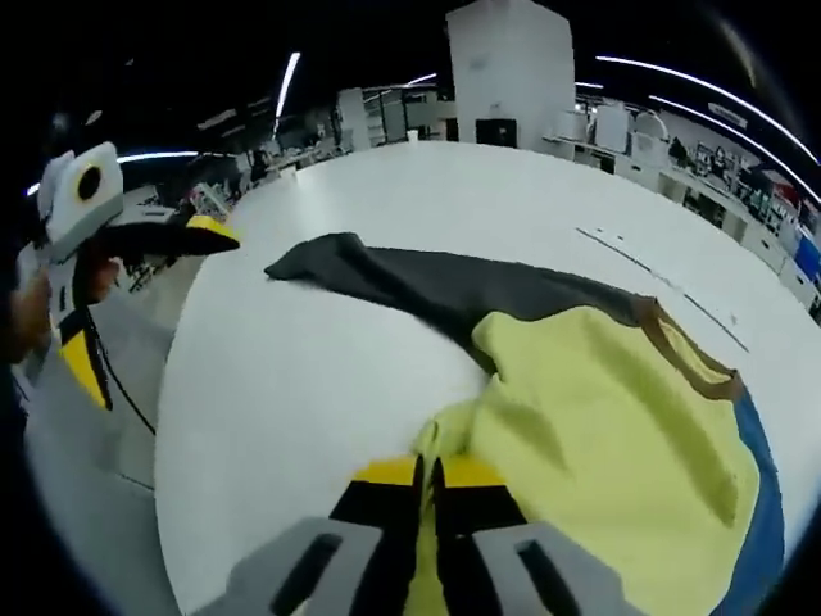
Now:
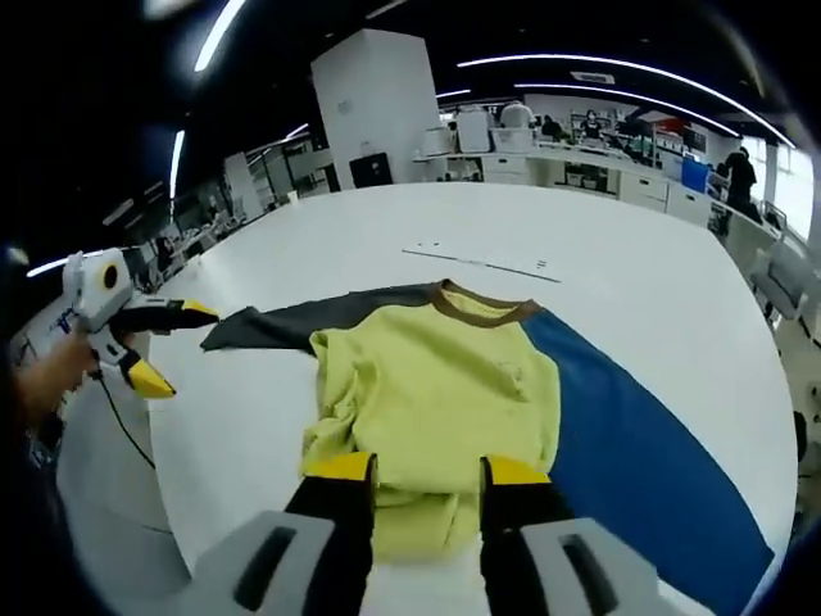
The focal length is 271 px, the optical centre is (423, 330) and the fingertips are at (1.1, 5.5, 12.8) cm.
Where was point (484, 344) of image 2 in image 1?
[706, 421]
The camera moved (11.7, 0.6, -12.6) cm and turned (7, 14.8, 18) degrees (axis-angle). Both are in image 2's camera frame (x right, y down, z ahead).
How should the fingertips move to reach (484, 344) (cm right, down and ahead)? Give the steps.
In image 1: (706, 421)
Lens distortion: too large to triangulate
Estimated depth: about 26.2 cm
Right of the camera = (x - centre x) * depth / focal length = (484 - 423) * 26.2 / 271 = 5.9 cm
Down from the camera = (y - centre y) * depth / focal length = (344 - 330) * 26.2 / 271 = 1.4 cm
From the fingertips = (right, down, depth) - fingertips = (5.9, 1.4, 26.2) - (1.1, 5.5, 12.8) = (4.8, -4.1, 13.4) cm
Between the fingers? no
